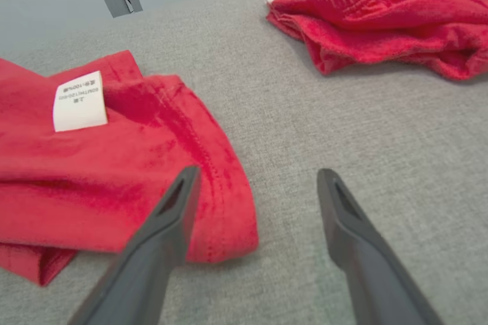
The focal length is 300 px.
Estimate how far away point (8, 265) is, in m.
0.12
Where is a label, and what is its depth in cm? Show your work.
Position in the image: (79, 102)
Edges: (53, 104), (103, 97)
Apparent size = sqrt((103 - 53)**2 + (104 - 97)**2) = 50 px
True size ~ 2.7 cm
Depth = focal length * true size / apparent size = 300 * 2.7 / 50 = 16.2 cm
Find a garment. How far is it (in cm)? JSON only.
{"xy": [40, 192], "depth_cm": 13.1}
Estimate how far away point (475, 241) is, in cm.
11.1
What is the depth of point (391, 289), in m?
0.07
